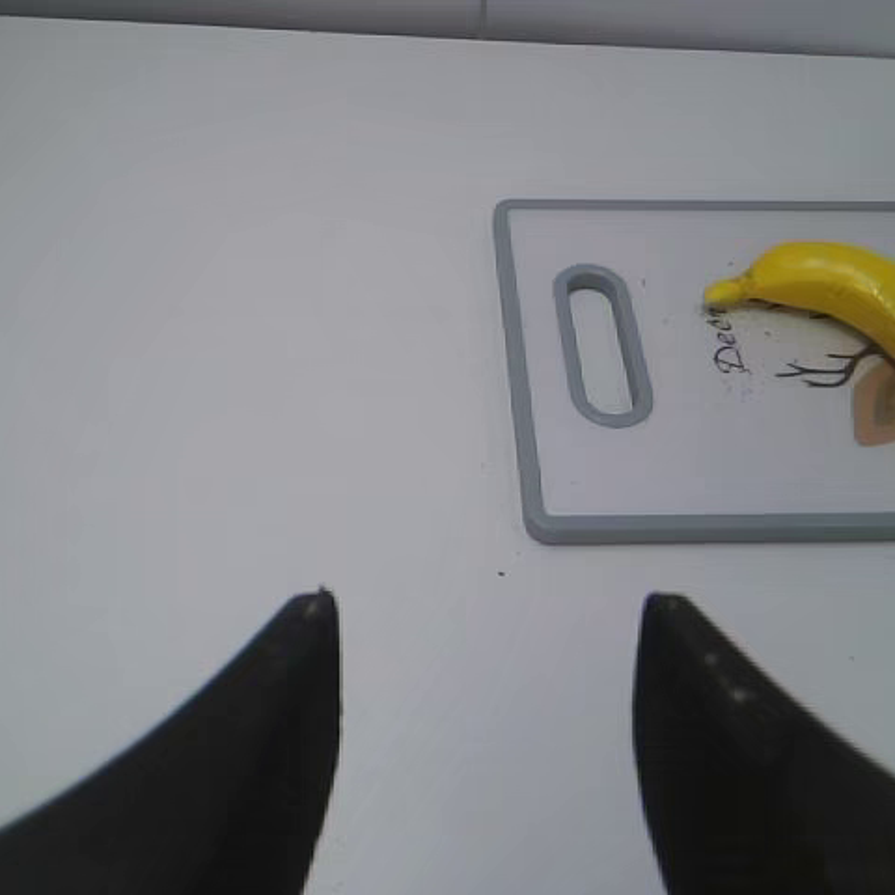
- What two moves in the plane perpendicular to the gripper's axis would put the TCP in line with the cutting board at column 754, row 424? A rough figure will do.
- The in-plane displacement from the gripper axis to the cutting board at column 754, row 424 amounts to 130 mm right and 80 mm down.
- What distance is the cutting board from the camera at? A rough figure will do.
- It's about 434 mm away.
